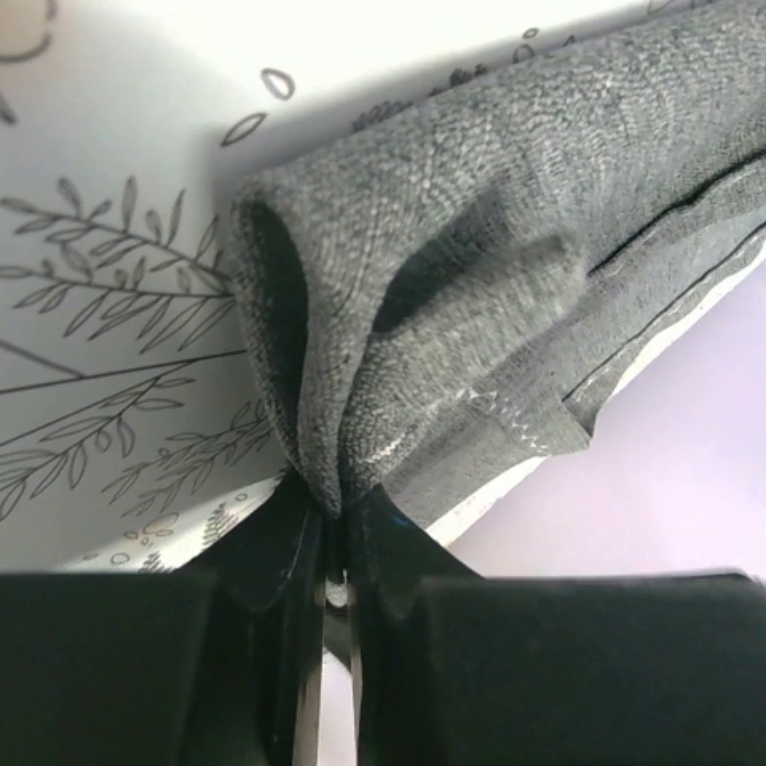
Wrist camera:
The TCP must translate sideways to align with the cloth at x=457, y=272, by 0.019 m to the right.
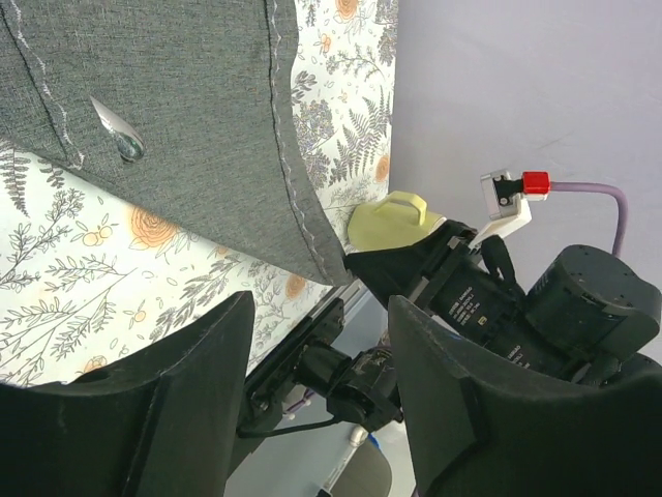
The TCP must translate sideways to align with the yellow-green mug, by 0.090 m to the right.
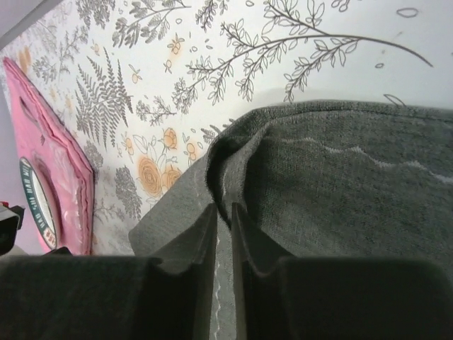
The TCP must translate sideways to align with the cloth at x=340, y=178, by 0.056 m to the right.
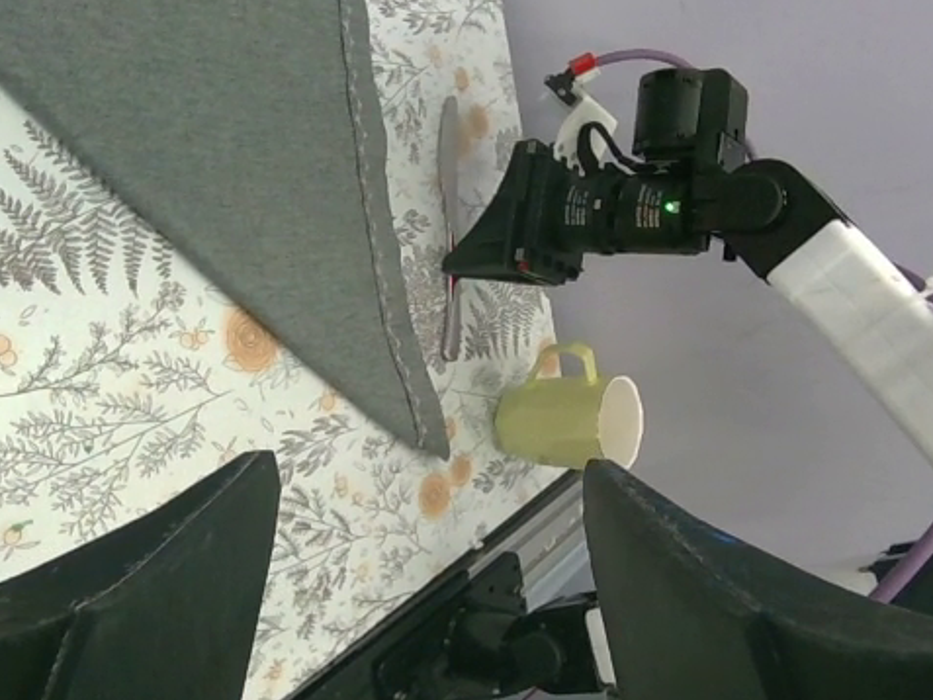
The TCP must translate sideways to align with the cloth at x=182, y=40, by 0.149 m to the left.
